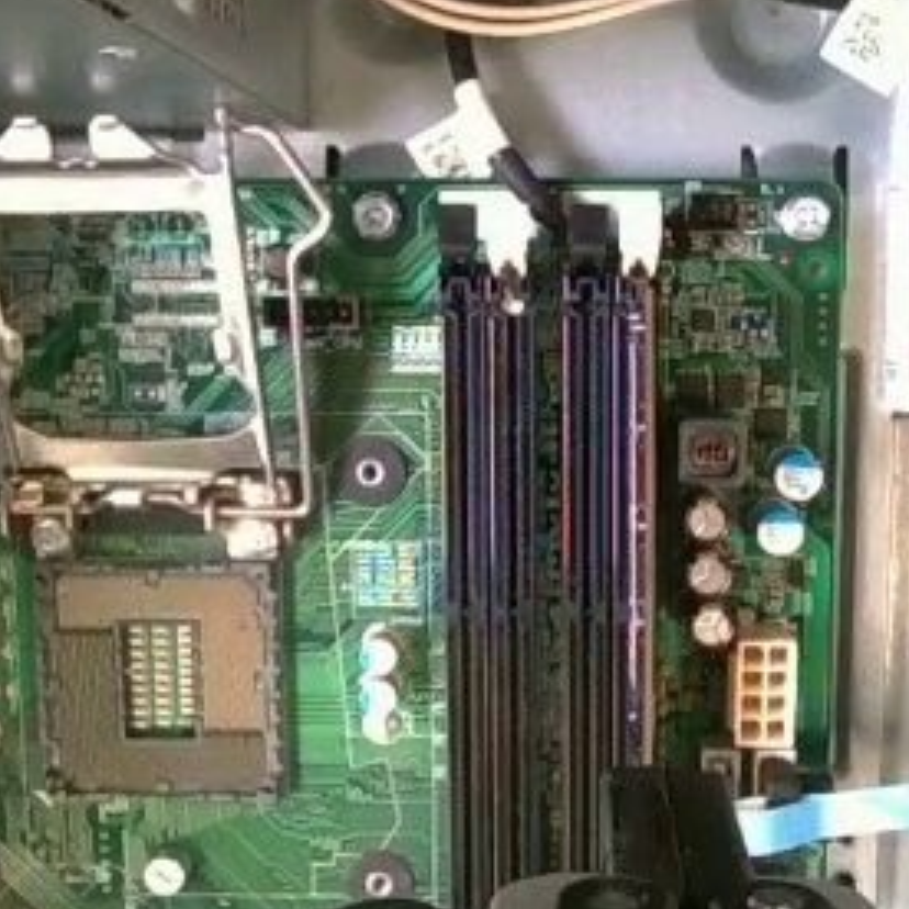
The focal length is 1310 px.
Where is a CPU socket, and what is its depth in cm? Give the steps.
Position in the image: (163, 647)
Endpoints: (51, 680), (281, 680)
Span in pixels = 281 - 51 = 230 px
True span: about 4.1 cm
Distance = focal length * true span / span in pixels = 1310 * 4.1 / 230 = 23.4 cm
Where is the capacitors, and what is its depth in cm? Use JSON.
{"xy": [709, 522], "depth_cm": 21.4}
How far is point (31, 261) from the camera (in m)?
0.219
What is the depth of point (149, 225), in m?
0.219
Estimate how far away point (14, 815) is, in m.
0.233
